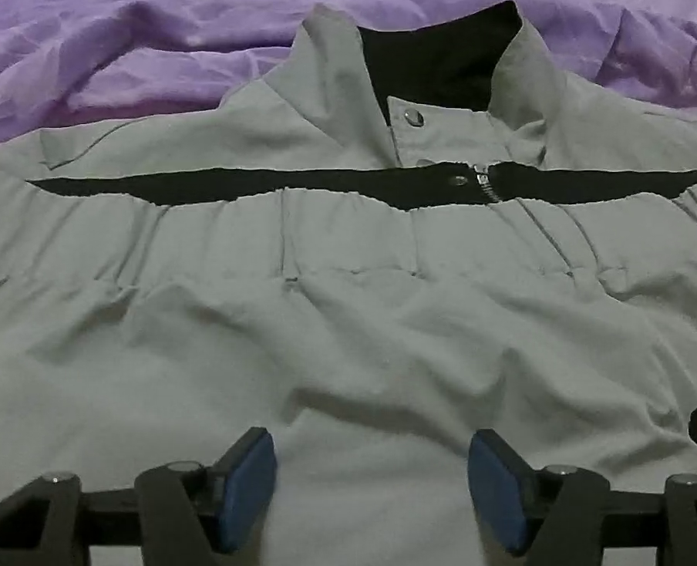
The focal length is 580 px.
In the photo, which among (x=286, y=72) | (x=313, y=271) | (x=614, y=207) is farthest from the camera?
(x=286, y=72)

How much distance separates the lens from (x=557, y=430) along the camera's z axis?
149mm

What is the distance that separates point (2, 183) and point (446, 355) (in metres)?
0.211

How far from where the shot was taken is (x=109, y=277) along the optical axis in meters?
0.202

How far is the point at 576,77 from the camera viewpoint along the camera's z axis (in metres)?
0.313

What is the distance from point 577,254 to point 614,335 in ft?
0.181

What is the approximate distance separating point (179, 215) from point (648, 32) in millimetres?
352

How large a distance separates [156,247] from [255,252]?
4.0 cm

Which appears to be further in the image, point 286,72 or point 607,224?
point 286,72

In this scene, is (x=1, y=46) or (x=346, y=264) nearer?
(x=346, y=264)

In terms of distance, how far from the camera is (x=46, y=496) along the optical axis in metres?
0.079

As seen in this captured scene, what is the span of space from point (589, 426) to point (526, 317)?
46mm

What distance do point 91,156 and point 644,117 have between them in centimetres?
31.2

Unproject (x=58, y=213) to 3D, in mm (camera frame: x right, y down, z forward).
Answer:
(-127, -31, 225)

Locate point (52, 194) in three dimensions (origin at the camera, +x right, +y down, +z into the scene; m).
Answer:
(-0.136, -0.041, 0.233)

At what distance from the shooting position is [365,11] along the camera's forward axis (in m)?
0.363

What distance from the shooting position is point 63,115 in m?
0.304

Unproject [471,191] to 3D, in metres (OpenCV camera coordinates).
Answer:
(0.057, -0.042, 0.257)

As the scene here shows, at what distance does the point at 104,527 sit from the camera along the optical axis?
3.25 inches

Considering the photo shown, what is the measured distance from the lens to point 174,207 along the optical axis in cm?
23.7

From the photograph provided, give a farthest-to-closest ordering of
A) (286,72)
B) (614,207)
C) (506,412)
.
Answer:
1. (286,72)
2. (614,207)
3. (506,412)

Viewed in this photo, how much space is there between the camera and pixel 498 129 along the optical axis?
0.303m

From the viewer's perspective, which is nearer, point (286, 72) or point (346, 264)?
point (346, 264)
